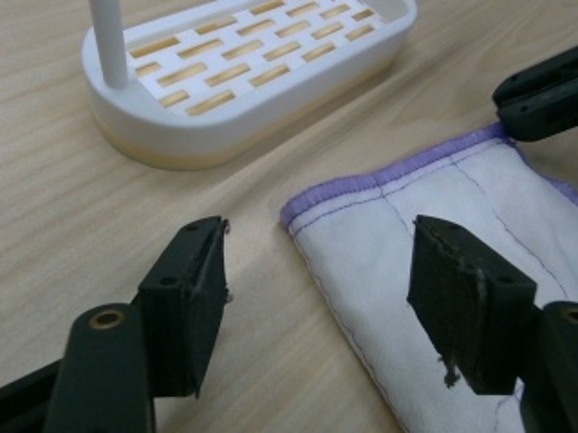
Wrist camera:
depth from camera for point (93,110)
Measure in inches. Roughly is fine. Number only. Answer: 6
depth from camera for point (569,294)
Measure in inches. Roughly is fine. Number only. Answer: 6
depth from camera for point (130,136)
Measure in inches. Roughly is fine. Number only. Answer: 5
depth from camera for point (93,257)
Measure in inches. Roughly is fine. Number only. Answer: 5
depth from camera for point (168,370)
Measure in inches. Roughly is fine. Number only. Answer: 3
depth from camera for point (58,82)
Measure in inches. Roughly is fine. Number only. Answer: 6
